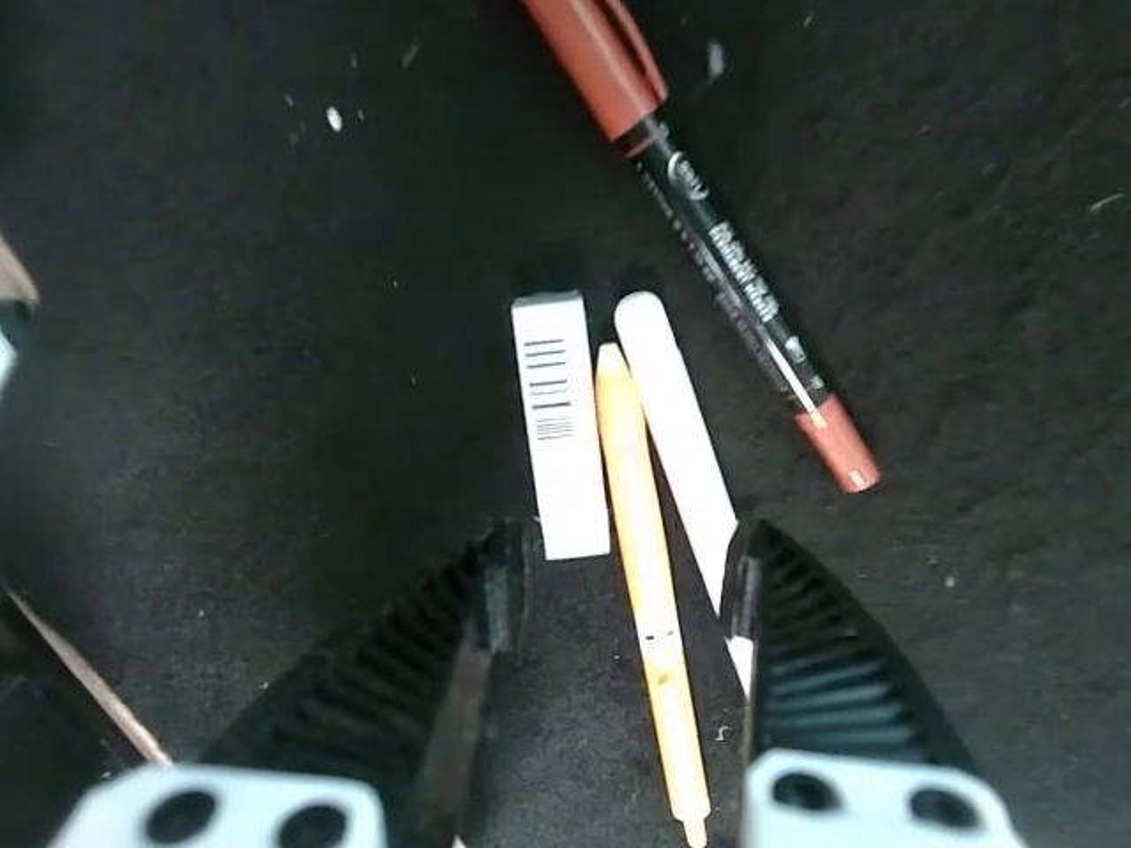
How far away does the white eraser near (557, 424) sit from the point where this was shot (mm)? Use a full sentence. The camera sees the white eraser near (557, 424) at a depth of 189 mm.
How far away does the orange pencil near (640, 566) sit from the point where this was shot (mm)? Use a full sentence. The camera sees the orange pencil near (640, 566) at a depth of 202 mm.
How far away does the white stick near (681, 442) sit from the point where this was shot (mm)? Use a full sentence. The camera sees the white stick near (681, 442) at a depth of 194 mm.
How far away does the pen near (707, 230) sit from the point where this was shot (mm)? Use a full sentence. The camera sees the pen near (707, 230) at a depth of 179 mm.
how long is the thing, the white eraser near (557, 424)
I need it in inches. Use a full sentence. At full length, the white eraser near (557, 424) measures close to 3 in.
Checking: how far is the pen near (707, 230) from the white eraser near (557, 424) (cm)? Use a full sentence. The distance of the pen near (707, 230) from the white eraser near (557, 424) is about 6 cm.
